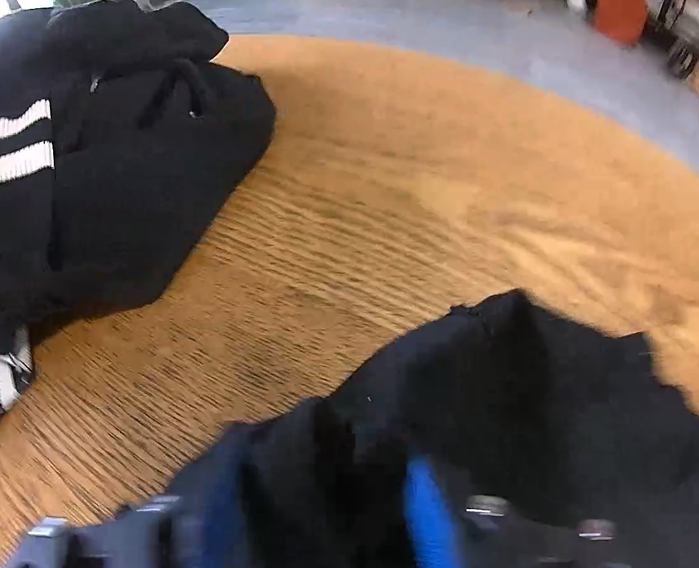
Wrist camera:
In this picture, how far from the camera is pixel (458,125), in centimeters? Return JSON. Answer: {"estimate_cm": 23.7}
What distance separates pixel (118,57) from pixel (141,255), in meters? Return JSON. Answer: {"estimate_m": 0.140}
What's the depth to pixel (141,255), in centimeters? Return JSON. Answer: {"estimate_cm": 18.1}
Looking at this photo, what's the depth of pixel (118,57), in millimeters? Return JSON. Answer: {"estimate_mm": 187}
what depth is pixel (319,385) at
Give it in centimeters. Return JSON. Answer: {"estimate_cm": 16.2}
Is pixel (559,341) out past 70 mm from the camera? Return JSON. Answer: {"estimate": true}
